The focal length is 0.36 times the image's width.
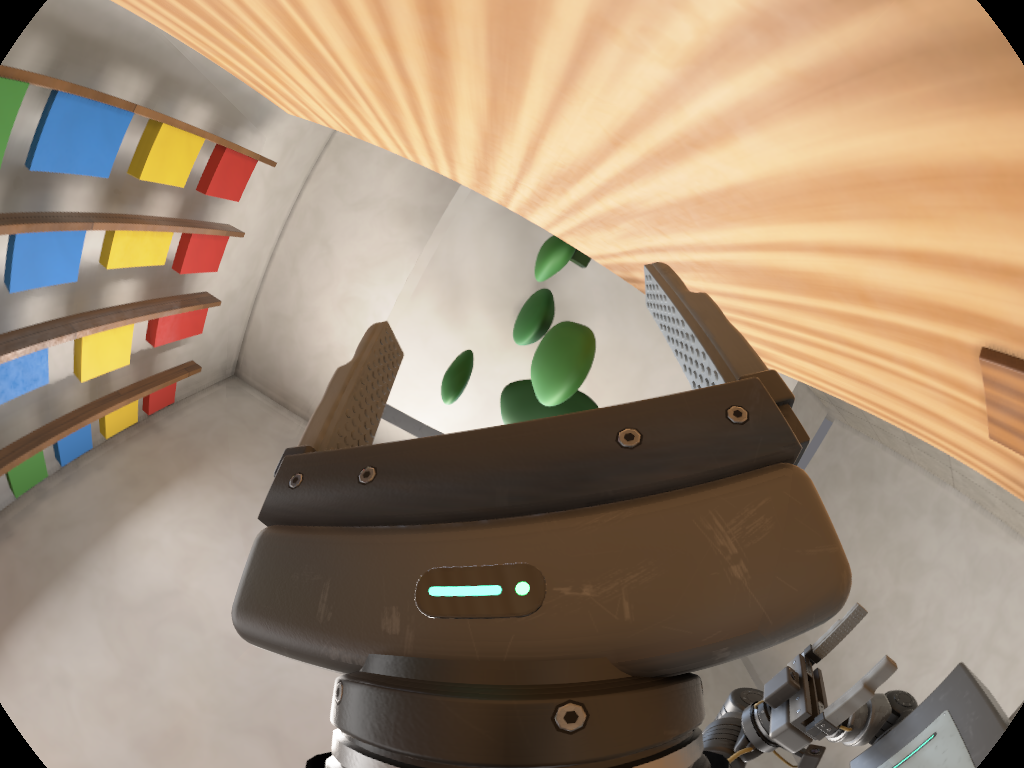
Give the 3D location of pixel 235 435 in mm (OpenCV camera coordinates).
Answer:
(-2299, 428, 2395)

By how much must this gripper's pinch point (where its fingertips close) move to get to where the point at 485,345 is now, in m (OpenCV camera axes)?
(-0.110, -0.127, 1.333)

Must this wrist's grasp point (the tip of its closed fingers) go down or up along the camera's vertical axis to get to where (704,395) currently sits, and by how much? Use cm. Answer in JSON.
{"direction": "down", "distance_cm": 3.3}

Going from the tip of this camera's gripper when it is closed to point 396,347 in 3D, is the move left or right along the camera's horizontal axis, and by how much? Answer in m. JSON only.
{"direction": "left", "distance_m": 0.053}

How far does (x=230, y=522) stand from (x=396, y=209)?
2698 millimetres

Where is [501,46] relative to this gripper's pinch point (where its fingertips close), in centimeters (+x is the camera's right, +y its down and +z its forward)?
(-0.8, -19.4, 1.9)

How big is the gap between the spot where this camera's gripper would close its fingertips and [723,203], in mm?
207

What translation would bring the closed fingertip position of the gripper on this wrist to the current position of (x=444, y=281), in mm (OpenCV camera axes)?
(-272, -379, 1251)

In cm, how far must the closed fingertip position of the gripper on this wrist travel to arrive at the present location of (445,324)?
134.5

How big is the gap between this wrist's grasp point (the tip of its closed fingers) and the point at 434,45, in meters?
0.242

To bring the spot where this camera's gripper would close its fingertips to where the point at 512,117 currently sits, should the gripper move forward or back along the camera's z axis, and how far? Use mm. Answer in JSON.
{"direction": "forward", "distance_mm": 127}

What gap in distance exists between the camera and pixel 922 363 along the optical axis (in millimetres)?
160

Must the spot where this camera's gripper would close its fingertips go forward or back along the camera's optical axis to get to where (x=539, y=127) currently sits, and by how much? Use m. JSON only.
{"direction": "forward", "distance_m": 0.124}

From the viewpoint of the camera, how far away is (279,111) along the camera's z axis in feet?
5.502

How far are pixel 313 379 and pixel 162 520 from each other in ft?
6.433

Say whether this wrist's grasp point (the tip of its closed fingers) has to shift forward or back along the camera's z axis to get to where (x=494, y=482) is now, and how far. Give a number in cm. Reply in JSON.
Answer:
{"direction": "back", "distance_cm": 9.0}

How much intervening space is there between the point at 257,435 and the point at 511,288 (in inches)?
102.79

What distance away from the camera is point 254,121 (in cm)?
152.8

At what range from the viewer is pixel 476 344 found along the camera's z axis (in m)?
1.480

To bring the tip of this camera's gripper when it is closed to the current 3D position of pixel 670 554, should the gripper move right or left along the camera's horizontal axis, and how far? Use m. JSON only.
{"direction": "right", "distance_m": 0.020}
